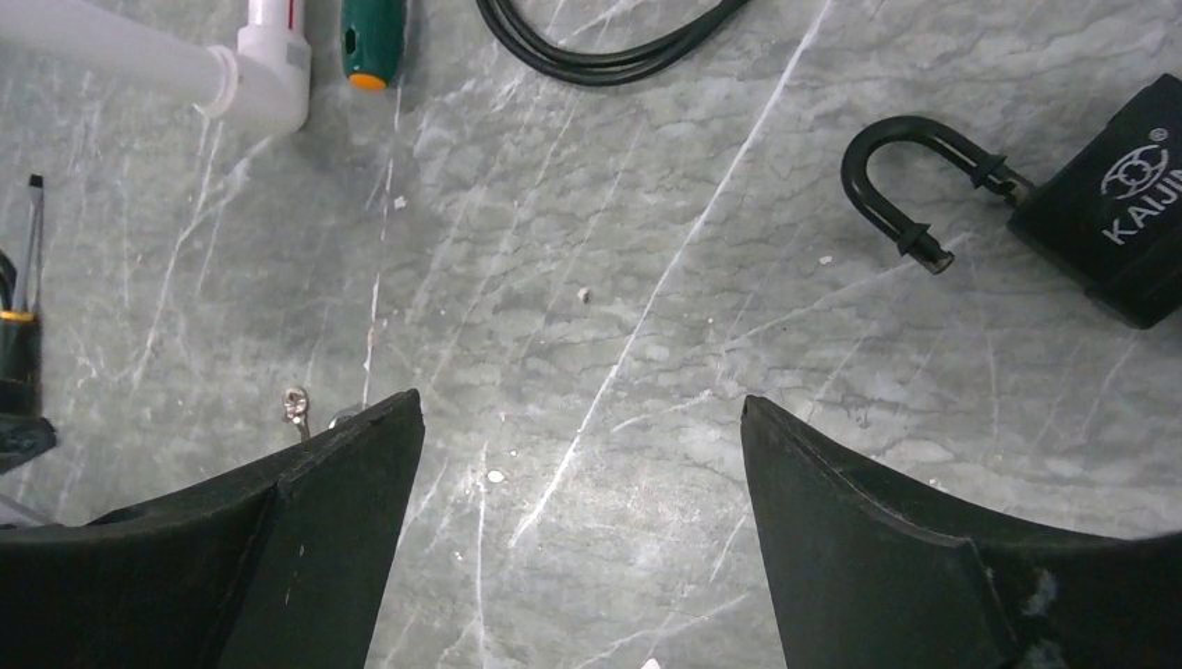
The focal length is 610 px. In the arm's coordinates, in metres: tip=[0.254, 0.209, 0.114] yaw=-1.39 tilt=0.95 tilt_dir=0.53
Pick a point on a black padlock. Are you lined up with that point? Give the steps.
Black padlock: at (1097, 219)
Spot straight below the gripper: (698, 379)
Offset right in the image ≈ 0.123 m
Offset up in the image ≈ 0.051 m
Image right, in the arm's axes = (cos(yaw), sin(yaw)) = (cos(-1.39), sin(-1.39)) = (0.180, -0.984)
Image up, in the arm's axes = (-sin(yaw), cos(yaw)) = (0.984, 0.180)
Move = offset right × image right + offset up × image up = 0.123 × (0.180, -0.984) + 0.051 × (0.984, 0.180) = (0.072, -0.112) m
Target = tip + move = (0.254, 0.209) + (0.072, -0.112) = (0.326, 0.097) m
Distance to move = √(0.072² + (-0.112)²) = 0.133 m
Lined up (within 0.02 m)? 0.133 ≥ 0.02, so no
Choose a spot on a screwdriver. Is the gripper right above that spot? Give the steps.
Screwdriver: at (363, 68)
Spot straight below the gripper: (698, 379)
Offset right in the image ≈ -0.148 m
Offset up in the image ≈ 0.140 m
Image right, in the arm's axes = (cos(yaw), sin(yaw)) = (cos(-1.39), sin(-1.39)) = (0.180, -0.984)
Image up, in the arm's axes = (-sin(yaw), cos(yaw)) = (0.984, 0.180)
Move = offset right × image right + offset up × image up = -0.148 × (0.180, -0.984) + 0.140 × (0.984, 0.180) = (0.111, 0.171) m
Target = tip + move = (0.254, 0.209) + (0.111, 0.171) = (0.365, 0.380) m
Distance to move = √(0.111² + 0.171²) = 0.204 m
Lined up (within 0.02 m)? 0.204 ≥ 0.02, so no
